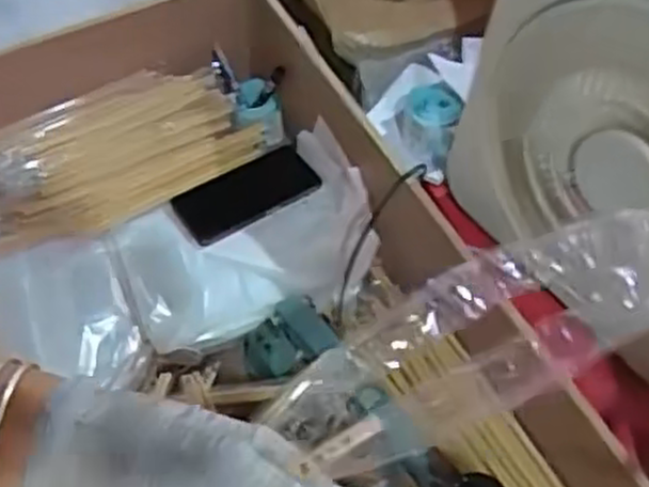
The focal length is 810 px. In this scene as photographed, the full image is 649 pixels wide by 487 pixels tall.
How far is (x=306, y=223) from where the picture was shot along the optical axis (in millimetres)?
916

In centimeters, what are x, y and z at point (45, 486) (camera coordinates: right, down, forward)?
(-10.3, 8.9, 28.6)

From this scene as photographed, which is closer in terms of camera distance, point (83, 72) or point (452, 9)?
point (83, 72)

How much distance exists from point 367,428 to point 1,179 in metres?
0.756

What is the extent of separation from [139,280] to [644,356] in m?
0.497

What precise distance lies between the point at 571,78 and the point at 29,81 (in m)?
0.610

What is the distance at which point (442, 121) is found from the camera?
853mm

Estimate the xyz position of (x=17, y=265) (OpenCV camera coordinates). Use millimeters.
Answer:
(-343, 24, 869)

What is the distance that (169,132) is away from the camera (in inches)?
37.63

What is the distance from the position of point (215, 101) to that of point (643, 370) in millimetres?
552

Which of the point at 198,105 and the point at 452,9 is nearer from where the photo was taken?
the point at 198,105

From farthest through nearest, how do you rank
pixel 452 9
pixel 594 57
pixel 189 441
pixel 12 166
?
1. pixel 452 9
2. pixel 12 166
3. pixel 594 57
4. pixel 189 441

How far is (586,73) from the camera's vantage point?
2.069 feet

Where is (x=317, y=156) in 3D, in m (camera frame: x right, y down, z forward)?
(-0.013, -0.101, 0.956)

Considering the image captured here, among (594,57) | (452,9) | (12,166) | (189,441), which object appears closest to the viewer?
(189,441)

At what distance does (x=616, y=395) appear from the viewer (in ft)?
2.444

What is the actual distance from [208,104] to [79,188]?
0.185 metres

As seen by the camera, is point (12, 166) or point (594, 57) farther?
point (12, 166)

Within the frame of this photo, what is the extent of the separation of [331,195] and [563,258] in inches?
11.92

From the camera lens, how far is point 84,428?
282 mm

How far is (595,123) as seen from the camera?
0.654 metres

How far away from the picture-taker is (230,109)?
0.978 m

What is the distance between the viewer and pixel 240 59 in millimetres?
988
